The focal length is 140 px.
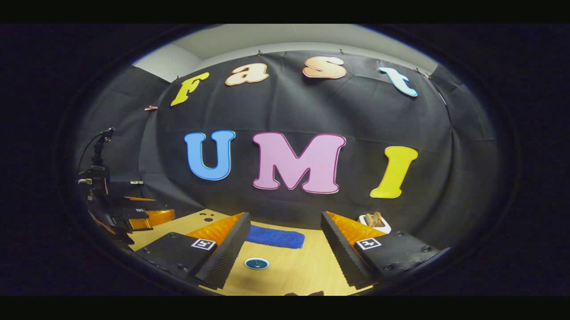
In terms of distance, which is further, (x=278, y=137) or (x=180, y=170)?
(x=180, y=170)

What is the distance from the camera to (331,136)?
0.475 m

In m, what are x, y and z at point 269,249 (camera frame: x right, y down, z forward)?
(-0.073, 0.414, 0.514)

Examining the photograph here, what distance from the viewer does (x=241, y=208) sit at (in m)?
0.652

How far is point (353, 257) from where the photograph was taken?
0.185ft

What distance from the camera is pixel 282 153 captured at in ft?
1.724

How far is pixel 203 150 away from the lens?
0.628m

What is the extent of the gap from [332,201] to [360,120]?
15.98 inches

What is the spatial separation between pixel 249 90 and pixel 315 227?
2.669ft

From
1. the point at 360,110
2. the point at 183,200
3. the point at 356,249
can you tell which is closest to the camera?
the point at 356,249

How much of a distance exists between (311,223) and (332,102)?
2.043 feet

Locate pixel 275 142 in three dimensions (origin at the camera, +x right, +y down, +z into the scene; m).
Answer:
(-0.037, -0.124, 0.521)

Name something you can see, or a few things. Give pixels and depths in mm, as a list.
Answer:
- teacup [257,263]: 390 mm

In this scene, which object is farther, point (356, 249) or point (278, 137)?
point (278, 137)

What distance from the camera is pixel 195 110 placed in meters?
0.545

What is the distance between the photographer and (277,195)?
58.4 centimetres

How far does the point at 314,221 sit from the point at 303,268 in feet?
0.898

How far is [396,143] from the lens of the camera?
41.1cm
